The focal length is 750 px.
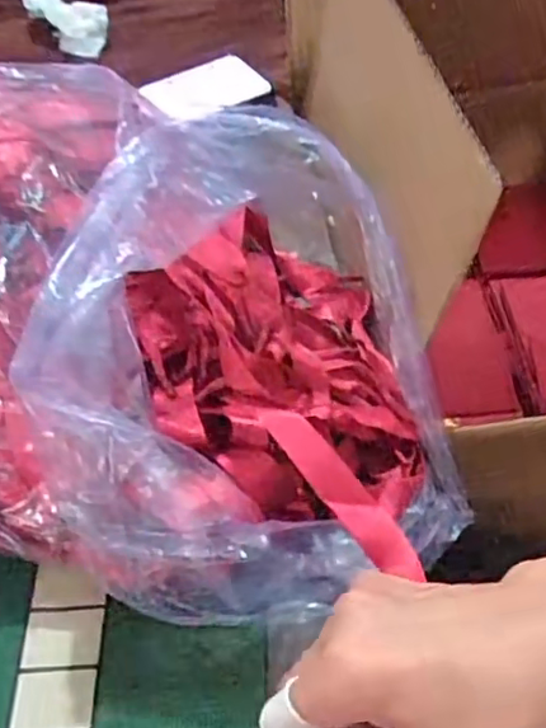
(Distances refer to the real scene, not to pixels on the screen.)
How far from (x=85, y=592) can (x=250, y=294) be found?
0.600 ft

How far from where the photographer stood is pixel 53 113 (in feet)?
1.393

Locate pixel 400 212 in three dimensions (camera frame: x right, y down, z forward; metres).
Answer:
(0.134, -0.157, 0.787)

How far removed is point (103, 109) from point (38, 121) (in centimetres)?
4.3

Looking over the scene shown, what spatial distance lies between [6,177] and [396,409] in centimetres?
24.6

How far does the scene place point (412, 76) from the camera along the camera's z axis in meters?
0.658

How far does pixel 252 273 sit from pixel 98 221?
0.098m

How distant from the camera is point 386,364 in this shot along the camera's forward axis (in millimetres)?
463

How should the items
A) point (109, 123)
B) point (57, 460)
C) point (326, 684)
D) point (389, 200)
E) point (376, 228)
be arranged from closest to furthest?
point (326, 684) < point (57, 460) < point (376, 228) < point (109, 123) < point (389, 200)

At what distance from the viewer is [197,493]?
0.331m

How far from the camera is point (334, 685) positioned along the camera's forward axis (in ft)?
0.825

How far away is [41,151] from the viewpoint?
0.400 meters

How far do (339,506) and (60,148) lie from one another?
0.778 ft

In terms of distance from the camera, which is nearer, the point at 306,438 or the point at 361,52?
the point at 306,438

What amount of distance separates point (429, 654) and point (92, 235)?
8.89 inches

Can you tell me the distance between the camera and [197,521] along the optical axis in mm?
331

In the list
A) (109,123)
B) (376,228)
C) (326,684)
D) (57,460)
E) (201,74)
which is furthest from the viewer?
(201,74)

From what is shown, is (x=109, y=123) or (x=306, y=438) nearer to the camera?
(x=306, y=438)

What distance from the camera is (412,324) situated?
416 millimetres

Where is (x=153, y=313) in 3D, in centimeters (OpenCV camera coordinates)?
(-6.3, -2.6, 39.7)

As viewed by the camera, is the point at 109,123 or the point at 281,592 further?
the point at 109,123

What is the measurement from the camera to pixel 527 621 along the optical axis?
258 millimetres

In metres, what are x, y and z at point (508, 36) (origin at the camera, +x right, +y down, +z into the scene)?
(0.206, -0.285, 0.664)
